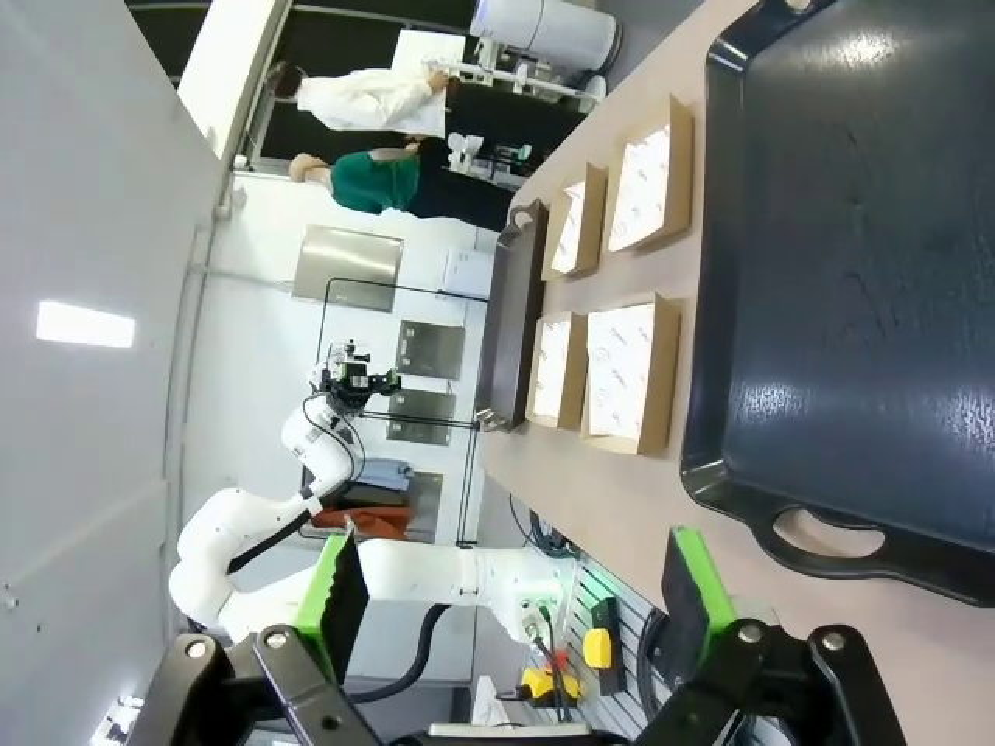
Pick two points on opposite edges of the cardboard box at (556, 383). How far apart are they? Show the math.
Physical span ≈ 14.7 cm
Opposite edges: (552, 427), (565, 312)
Span in pixels = √((565 - 552)² + (427 - 312)²) = 116 px
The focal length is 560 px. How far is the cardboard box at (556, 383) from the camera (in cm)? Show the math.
Depth = focal length · physical span / span in pixels = 560 · 14.7 / 116 = 71.0 cm
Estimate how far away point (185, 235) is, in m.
3.384
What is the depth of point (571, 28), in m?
2.514
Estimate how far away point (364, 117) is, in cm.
212.2
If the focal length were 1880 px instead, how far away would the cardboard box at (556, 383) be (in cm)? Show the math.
Depth = focal length · physical span / span in pixels = 1880 · 14.7 / 116 = 238.2 cm
